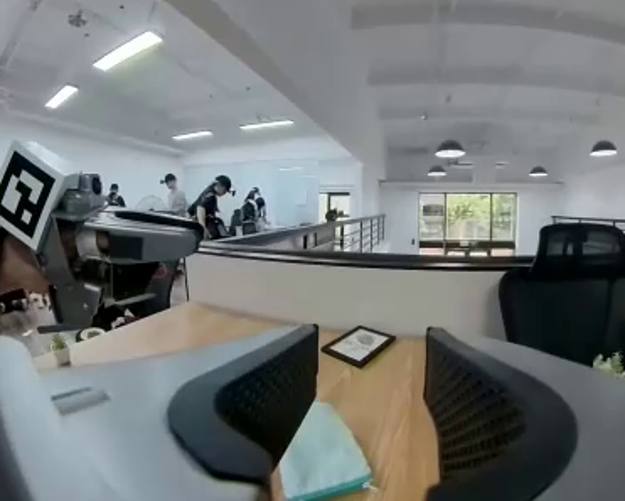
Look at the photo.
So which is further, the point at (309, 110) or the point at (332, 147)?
The point at (332, 147).
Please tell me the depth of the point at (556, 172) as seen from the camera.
About 4.49 metres.
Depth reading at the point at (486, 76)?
About 3.11 metres.
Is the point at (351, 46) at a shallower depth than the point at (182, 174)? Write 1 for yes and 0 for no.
1
